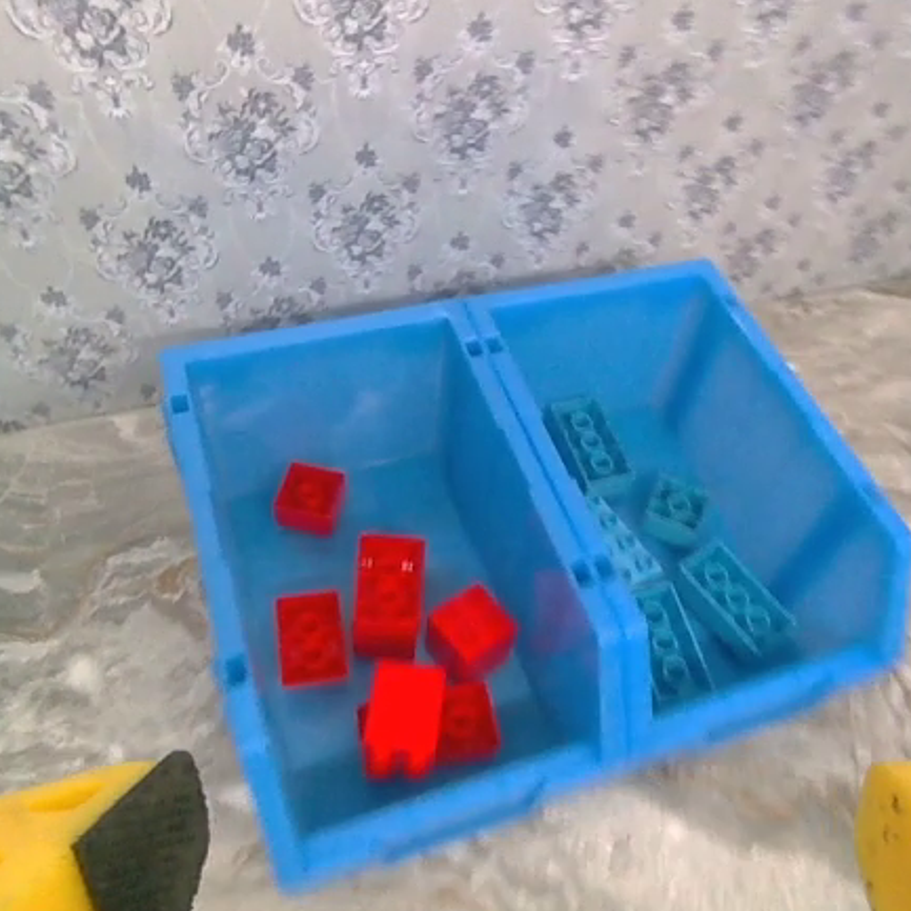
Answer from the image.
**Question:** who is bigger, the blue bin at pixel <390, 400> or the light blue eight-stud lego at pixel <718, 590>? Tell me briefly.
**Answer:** the blue bin

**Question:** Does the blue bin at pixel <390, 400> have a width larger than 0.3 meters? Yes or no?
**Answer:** no

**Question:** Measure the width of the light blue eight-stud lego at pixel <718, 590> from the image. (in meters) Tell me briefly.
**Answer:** The light blue eight-stud lego at pixel <718, 590>: about 0.040 meters.

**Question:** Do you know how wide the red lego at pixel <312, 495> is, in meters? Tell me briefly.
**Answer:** Roughly 0.036 meters.

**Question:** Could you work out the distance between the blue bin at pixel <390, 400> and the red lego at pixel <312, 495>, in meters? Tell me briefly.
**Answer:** They're about 0.068 meters apart.

